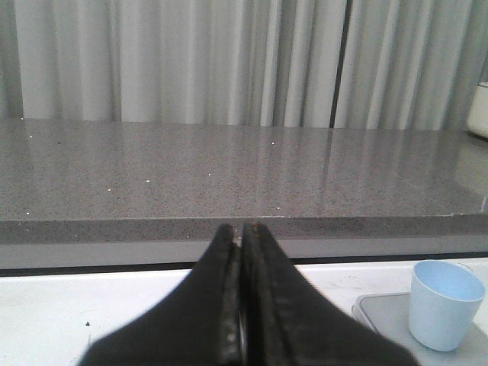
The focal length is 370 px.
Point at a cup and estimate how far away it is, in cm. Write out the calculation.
Location: (443, 323)
Edges: (419, 342), (457, 265)
Apparent span = sqrt((457 - 419)**2 + (342 - 265)**2) = 86 px
True span ~ 10.3 cm
Distance from the camera = focal length * true span / apparent span = 370 * 10.3 / 86 = 44.3 cm
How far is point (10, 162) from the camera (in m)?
0.765
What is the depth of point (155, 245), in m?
0.602
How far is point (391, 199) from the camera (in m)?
0.707
